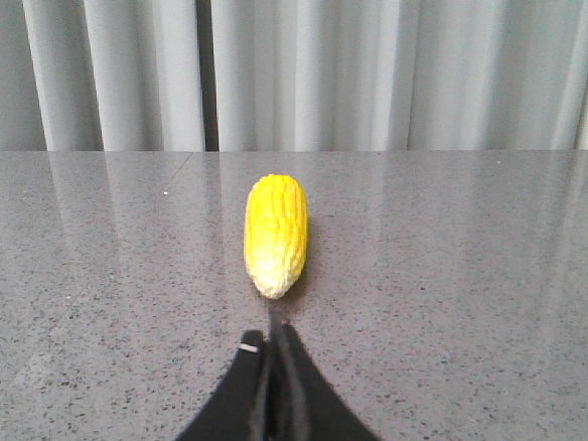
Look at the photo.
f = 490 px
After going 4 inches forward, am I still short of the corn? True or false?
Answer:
True
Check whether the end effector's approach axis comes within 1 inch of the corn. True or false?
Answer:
False
